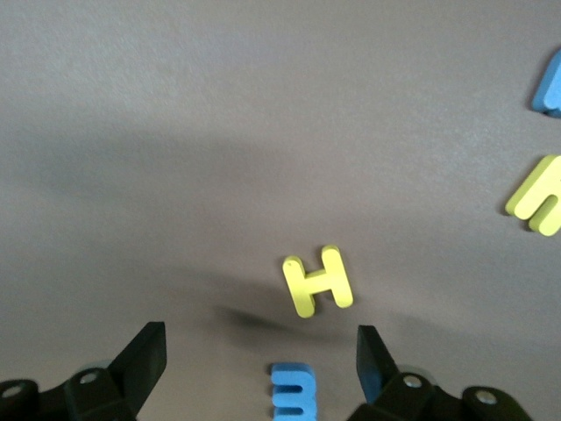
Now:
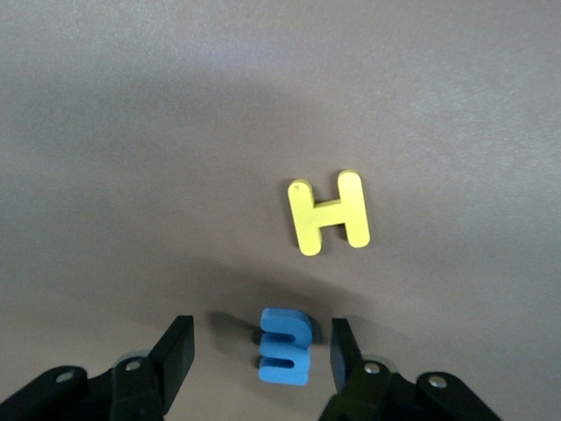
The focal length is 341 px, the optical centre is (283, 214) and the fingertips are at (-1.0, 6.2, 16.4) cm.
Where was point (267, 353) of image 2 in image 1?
[279, 403]
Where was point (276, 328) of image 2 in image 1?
[285, 381]
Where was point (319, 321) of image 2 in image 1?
[321, 372]
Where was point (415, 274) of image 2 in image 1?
[395, 323]
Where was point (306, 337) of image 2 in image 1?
[311, 387]
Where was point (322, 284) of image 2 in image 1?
[319, 340]
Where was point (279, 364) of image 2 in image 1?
[290, 412]
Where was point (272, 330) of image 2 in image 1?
[281, 382]
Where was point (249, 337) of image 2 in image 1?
[262, 390]
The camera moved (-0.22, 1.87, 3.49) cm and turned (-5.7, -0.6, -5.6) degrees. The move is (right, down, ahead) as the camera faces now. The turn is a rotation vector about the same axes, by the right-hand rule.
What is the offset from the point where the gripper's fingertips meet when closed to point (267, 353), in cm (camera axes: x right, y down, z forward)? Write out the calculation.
Match in image 1: (279, 403)
Lens distortion: small
Corrected for the turn = (279, 403) rotated by (5.7, 0.6, 5.6) degrees = (267, 360)
Disparity in y = 360 − 353 = 7 px, too small to triangulate
Estimated depth ≈ 15.4 cm
Right of the camera = (x − centre x) × depth / focal length = (267 − 283) × 15.4 / 341 = -0.7 cm
Down from the camera = (y − centre y) × depth / focal length = (353 − 214) × 15.4 / 341 = 6.3 cm
Offset = (right, down, depth) − fingertips = (-0.7, 6.3, 15.4) − (-1.0, 6.2, 16.4) = (0.3, 0.1, -1.0) cm
Is that point where the fingertips would close? yes
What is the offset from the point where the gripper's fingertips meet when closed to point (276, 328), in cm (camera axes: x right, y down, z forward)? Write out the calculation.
Match in image 1: (285, 381)
Lens distortion: small, but there's too little parallax to triangulate reliably
Estimated depth ≈ 15.2 cm
Right of the camera = (x − centre x) × depth / focal length = (276 − 283) × 15.2 / 341 = -0.3 cm
Down from the camera = (y − centre y) × depth / focal length = (328 − 214) × 15.2 / 341 = 5.1 cm
Offset = (right, down, depth) − fingertips = (-0.3, 5.1, 15.2) − (-1.0, 6.2, 16.4) = (0.7, -1.1, -1.2) cm
Is that point where the fingertips would close? maybe
